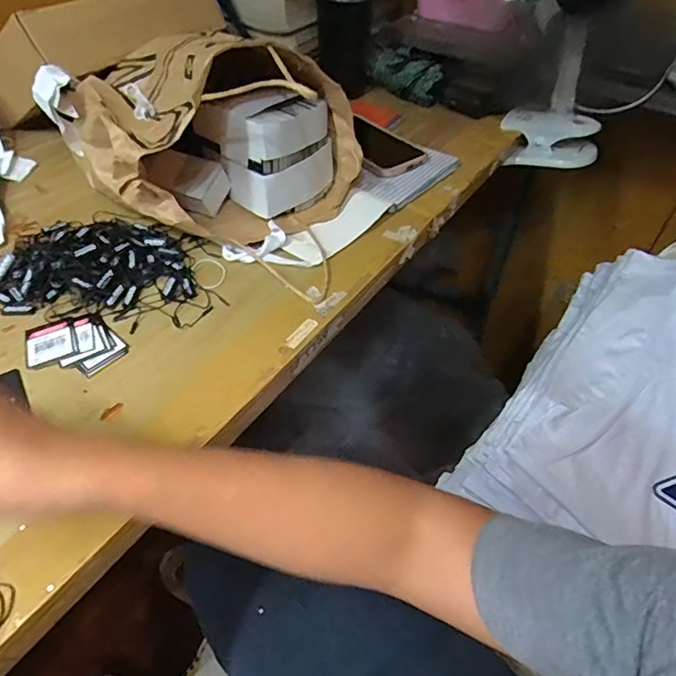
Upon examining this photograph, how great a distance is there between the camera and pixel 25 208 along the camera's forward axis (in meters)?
0.563

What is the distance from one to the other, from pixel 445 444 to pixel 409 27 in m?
0.747

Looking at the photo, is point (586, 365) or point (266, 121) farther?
point (586, 365)

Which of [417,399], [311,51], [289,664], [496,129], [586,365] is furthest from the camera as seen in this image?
[417,399]

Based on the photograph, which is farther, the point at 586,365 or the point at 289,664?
the point at 586,365

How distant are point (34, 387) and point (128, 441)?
9.7 centimetres

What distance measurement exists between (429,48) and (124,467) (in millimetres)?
840

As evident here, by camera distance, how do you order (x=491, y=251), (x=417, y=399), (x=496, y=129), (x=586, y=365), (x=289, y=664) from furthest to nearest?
(x=491, y=251) > (x=417, y=399) > (x=496, y=129) > (x=586, y=365) > (x=289, y=664)

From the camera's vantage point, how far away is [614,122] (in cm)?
71.0

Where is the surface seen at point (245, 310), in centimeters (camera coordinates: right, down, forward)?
(-8.5, -2.5, 45.9)

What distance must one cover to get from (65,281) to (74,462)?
0.253 m

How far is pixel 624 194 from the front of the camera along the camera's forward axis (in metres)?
0.928

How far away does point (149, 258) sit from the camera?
19.42 inches

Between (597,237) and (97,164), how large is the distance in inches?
39.83

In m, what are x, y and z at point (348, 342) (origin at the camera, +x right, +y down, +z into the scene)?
(0.020, 0.009, 0.952)

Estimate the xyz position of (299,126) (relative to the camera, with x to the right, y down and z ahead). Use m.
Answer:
(-0.040, -0.218, 0.515)

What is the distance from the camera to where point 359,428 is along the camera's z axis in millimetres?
946

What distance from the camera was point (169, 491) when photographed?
26.7cm

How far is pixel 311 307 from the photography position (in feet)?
1.510

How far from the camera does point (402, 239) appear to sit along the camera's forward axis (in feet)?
1.763

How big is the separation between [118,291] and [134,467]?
245mm

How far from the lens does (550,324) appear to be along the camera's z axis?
1.230 meters

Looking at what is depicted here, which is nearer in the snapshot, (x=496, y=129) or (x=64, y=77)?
(x=64, y=77)
